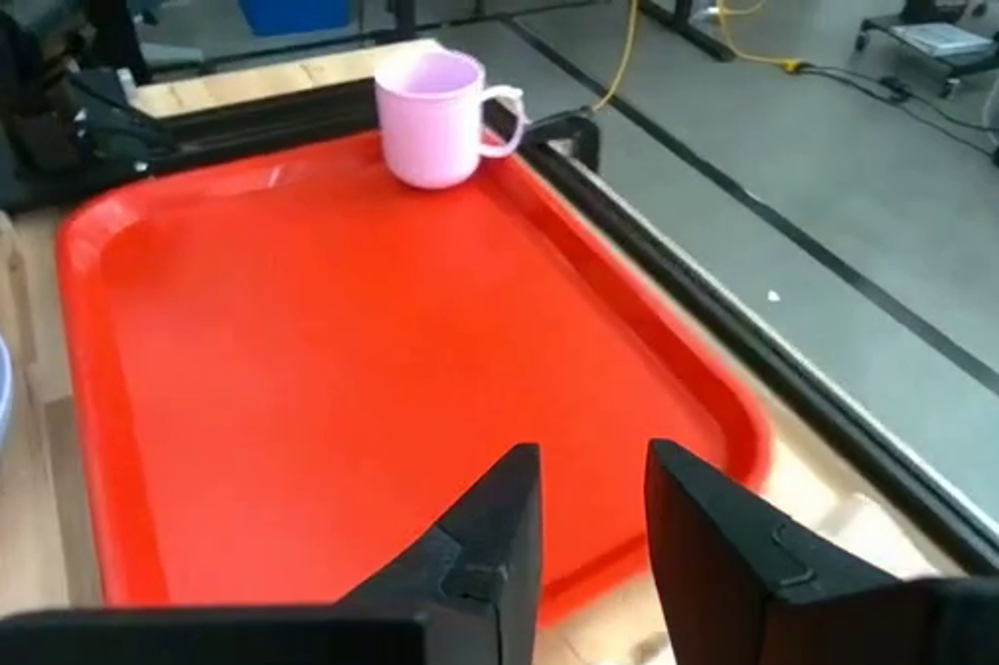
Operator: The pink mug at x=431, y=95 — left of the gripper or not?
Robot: yes
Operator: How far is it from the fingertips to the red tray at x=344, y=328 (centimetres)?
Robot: approximately 36.2 cm
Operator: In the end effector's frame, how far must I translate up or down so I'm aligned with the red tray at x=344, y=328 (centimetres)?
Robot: 8.2 cm down
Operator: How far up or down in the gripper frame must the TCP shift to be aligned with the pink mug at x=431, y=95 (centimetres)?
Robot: 7.0 cm up
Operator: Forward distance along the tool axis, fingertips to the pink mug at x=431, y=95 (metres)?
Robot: approximately 0.431 m
